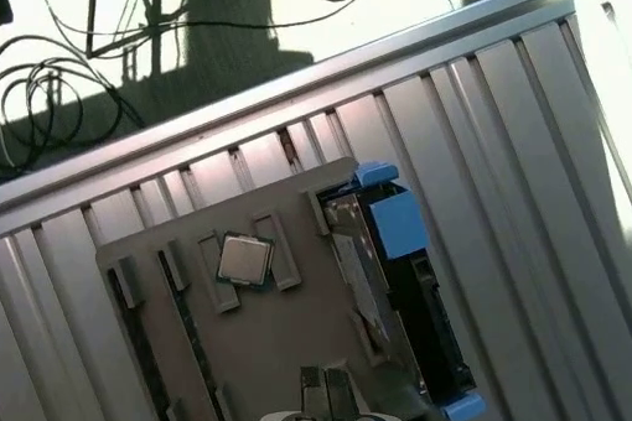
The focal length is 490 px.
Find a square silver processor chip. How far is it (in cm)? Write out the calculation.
Location: (245, 259)
Opposite edges: (220, 256), (269, 264)
Span in the image = √((269 − 220)² + (264 − 256)²) = 50 px
True span ≈ 3.5 cm
Distance from the camera = focal length × true span ÷ span in the image = 490 × 3.5 ÷ 50 = 34.3 cm
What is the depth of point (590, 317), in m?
0.38
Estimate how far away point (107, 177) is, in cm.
37.2
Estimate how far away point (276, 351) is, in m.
0.36
